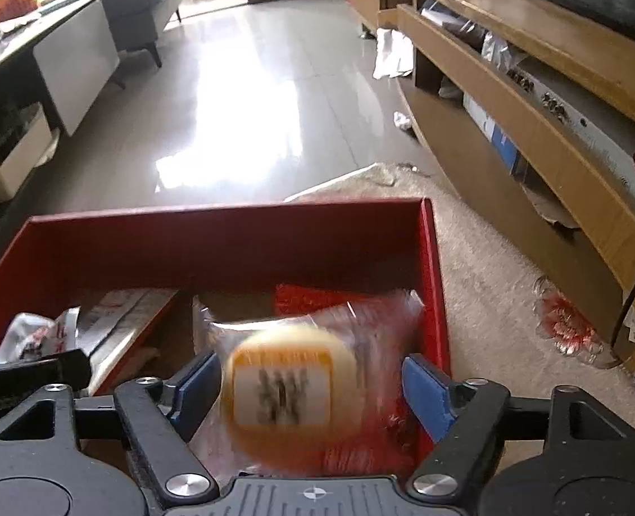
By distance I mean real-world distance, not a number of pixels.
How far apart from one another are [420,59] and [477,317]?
67.0 cm

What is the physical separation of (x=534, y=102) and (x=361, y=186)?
0.206 m

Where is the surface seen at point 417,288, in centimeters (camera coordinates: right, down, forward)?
(5.3, 1.6, 22.0)

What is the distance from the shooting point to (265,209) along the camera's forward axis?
0.223 m

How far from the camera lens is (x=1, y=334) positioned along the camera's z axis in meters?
0.216

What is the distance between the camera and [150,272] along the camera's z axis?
26.3 cm

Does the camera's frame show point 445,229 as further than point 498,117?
No

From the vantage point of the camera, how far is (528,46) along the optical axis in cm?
30.1

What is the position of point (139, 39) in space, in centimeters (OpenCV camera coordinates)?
(-65.1, -80.5, 129.4)

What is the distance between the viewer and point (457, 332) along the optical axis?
231 mm

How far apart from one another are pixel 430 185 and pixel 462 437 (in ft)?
0.899

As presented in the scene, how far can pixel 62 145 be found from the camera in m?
1.084

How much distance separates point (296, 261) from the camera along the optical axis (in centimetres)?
24.5

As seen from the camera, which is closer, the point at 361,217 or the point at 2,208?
the point at 361,217

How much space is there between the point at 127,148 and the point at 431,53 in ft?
2.625

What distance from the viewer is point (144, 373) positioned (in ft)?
0.756

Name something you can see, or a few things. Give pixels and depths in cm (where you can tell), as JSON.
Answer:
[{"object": "wooden media cabinet", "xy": [568, 71], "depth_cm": 26.2}, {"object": "clear-wrapped round pastry", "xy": [287, 391]}, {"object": "red packet", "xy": [316, 298], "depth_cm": 22.0}]

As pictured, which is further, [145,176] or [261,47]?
[261,47]
